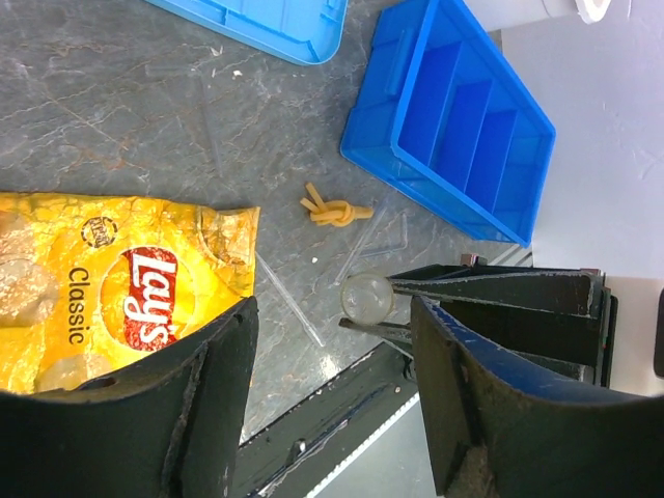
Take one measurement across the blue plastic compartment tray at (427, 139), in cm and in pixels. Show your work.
Physical size ≈ 22.0 cm
Opposite edges: (430, 208), (484, 32)
Apparent size = √((484 - 430)² + (208 - 32)²) = 184 px
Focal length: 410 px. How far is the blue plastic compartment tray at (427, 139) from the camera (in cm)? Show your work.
Depth = focal length × physical size / apparent size = 410 × 22.0 / 184 = 49.0 cm
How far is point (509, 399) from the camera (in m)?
0.06
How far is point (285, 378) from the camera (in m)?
0.45
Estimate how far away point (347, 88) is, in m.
0.46
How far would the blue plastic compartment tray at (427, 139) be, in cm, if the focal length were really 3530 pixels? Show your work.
Depth = focal length × physical size / apparent size = 3530 × 22.0 / 184 = 422.1 cm
